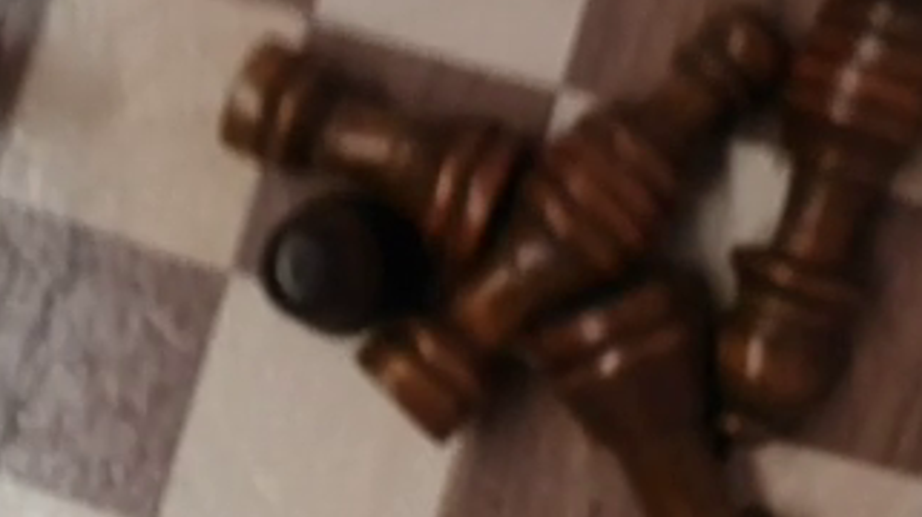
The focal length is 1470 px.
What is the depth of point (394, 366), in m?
0.147
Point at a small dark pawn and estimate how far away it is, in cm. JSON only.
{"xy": [343, 268], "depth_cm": 14.0}
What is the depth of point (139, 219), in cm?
16.3
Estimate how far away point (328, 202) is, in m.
0.144
